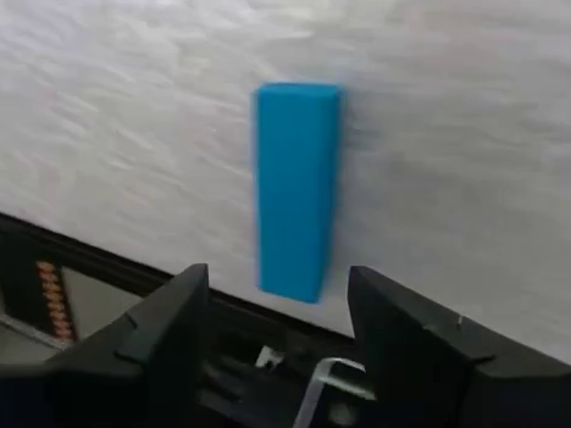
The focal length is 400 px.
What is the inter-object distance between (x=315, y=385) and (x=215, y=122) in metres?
0.110

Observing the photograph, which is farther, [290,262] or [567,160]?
[290,262]

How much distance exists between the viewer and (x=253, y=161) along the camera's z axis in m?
0.149

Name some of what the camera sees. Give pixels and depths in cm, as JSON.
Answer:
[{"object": "blue block", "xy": [298, 187], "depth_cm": 13.0}]

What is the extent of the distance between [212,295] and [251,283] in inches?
1.03

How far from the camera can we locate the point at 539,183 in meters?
0.119

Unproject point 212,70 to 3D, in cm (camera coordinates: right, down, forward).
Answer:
(-2.6, -5.1, 13.7)

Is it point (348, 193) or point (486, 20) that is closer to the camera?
point (486, 20)

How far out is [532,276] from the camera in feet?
0.435

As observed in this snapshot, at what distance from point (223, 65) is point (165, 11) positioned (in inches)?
1.10

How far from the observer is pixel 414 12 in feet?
0.361

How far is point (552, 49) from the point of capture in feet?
0.342

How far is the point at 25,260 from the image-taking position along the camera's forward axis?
240 mm

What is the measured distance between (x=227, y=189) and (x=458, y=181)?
83 mm

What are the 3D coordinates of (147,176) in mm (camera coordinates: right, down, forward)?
(-62, -17, 171)

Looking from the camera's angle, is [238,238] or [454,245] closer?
[454,245]

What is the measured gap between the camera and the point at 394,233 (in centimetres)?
14.3

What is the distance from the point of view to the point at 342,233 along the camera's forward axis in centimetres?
15.0
